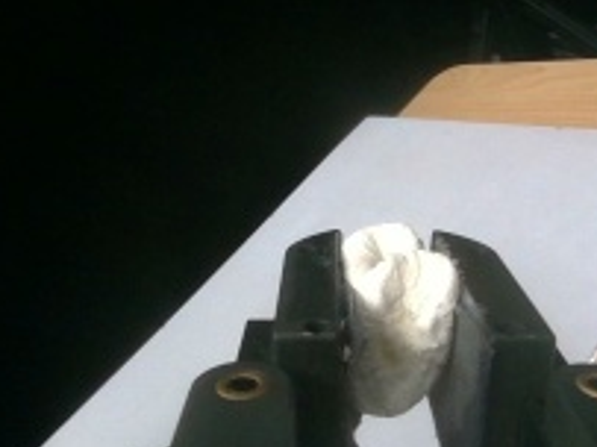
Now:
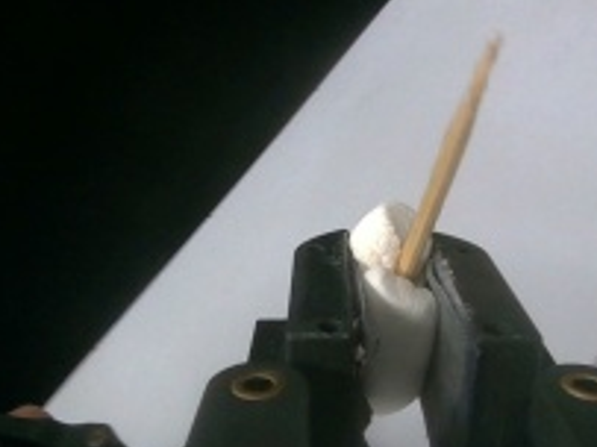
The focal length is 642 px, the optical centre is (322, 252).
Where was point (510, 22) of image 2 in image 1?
[443, 177]
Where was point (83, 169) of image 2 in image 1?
[36, 259]
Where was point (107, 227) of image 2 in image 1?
[53, 318]
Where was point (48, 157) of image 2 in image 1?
[2, 246]
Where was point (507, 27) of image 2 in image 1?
[440, 182]
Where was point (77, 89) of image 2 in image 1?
[39, 184]
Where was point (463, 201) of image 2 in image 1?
hidden
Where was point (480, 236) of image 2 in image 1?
hidden
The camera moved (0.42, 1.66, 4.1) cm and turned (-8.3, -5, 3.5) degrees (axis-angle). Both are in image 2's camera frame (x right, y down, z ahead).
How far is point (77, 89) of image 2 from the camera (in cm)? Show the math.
Match in image 1: (39, 184)
Lens distortion: small
Corrected for the turn = (39, 184) rotated by (8.3, 5, -3.5) degrees = (91, 108)
Parallax in y = 108 − 89 = 19 px
Pixels from centre = 108 − 252 = -144 px
Depth = (focal length × move down − pixels from centre × move ahead) / parallax = (642 × 1.66 − (-144) × 4.1) / 19 = (1065.72 − (-590.4)) / 19 = 1656.12 / 19 = 87.2 cm
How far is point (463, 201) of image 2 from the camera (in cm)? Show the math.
Match in image 1: hidden, so can't triangulate
Depth by eye ≈ 30.7 cm
